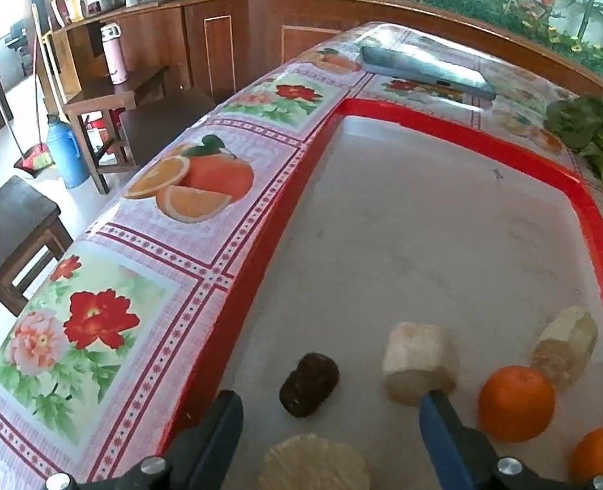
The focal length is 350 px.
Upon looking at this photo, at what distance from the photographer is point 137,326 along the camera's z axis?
14.7 centimetres

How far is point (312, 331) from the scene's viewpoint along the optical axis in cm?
15.0

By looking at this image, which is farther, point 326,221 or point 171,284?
point 326,221

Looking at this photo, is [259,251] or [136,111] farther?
[136,111]

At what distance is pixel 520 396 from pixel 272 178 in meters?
0.18

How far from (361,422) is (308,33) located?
1.32m

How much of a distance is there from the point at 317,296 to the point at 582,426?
0.508 feet

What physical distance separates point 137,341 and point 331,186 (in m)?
0.14

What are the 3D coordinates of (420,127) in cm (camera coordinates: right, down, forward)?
(8.6, -9.0, 23.8)

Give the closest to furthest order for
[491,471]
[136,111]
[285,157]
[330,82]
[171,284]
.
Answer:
[491,471], [171,284], [285,157], [330,82], [136,111]

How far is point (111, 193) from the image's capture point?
1379 mm

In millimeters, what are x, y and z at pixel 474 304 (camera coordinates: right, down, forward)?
(88, 28, 160)

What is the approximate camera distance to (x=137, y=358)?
0.451 ft

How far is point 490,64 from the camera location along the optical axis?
1.457 ft

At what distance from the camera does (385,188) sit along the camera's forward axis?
215 mm

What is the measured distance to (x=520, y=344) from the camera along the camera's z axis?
0.477ft

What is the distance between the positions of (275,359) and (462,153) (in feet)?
0.67

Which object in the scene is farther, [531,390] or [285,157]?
[285,157]

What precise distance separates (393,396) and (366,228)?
96 millimetres

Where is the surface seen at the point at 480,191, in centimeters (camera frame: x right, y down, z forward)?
(12.5, -4.2, 22.3)

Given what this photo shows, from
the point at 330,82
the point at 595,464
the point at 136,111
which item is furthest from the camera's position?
the point at 136,111

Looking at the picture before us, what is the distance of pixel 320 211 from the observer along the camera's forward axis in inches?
7.85

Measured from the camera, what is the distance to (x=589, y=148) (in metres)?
0.27
